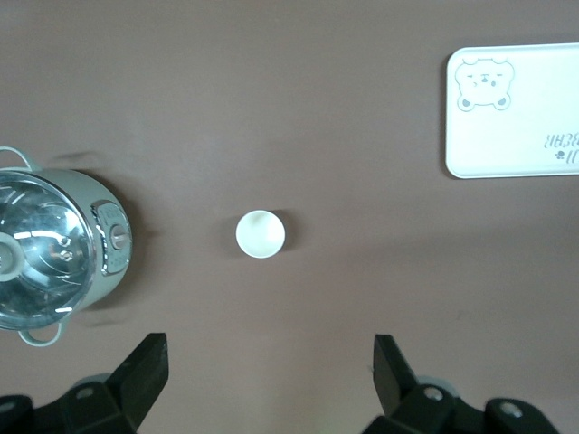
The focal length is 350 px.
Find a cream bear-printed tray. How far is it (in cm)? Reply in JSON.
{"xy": [511, 95], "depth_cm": 60.7}
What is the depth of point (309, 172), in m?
0.629
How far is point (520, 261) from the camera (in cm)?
64.4
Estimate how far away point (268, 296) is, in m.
0.657
